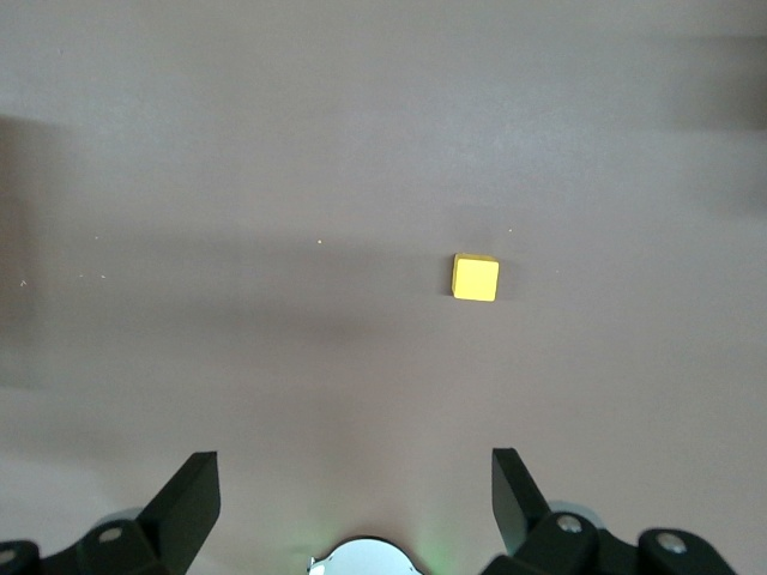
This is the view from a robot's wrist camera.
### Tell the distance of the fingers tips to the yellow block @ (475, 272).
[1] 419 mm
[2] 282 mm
[1] 419 mm

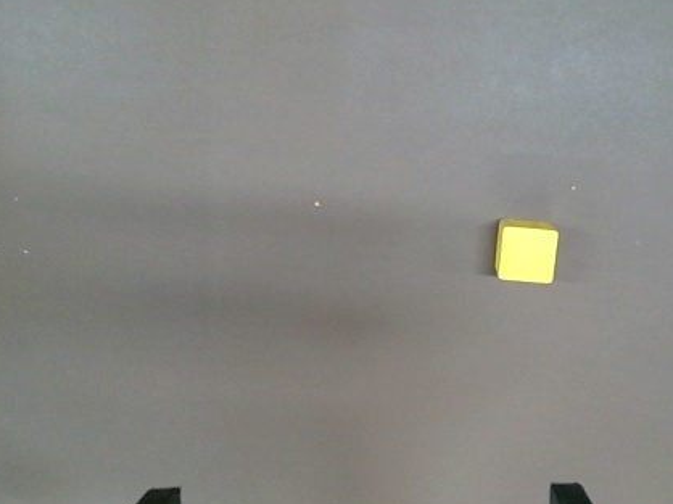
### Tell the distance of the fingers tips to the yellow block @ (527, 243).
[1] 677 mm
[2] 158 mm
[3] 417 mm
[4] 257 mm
[3] 417 mm

